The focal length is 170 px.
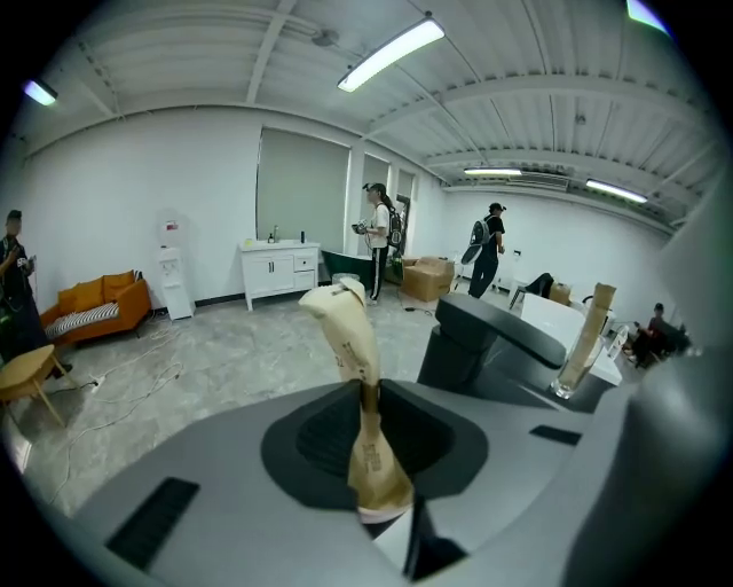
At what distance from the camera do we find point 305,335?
1.632 metres

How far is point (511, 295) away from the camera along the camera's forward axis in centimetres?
315.8

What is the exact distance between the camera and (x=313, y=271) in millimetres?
2357

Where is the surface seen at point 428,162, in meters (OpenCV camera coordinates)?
(1.433, -3.036, 3.249)

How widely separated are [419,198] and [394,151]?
4.258 feet

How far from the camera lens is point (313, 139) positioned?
218.9 centimetres

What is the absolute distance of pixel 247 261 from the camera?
1.772m

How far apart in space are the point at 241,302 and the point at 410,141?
13.627 ft

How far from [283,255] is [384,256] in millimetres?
1277

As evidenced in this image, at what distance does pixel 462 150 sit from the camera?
2.620m

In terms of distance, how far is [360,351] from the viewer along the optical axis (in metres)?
0.105

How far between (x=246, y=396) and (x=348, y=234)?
2.928 m

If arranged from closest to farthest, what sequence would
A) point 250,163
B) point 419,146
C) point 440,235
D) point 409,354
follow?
point 409,354, point 250,163, point 419,146, point 440,235

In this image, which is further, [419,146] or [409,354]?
[419,146]

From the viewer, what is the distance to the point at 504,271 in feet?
11.999

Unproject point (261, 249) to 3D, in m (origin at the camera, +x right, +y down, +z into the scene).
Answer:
(-1.227, -0.533, 1.812)

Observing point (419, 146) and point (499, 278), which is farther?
point (499, 278)

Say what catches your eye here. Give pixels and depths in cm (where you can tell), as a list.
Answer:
- orange sofa (97, 302)
- beige paper-wrapped toothbrush (349, 345)
- white cabinet (276, 269): 202.6 cm
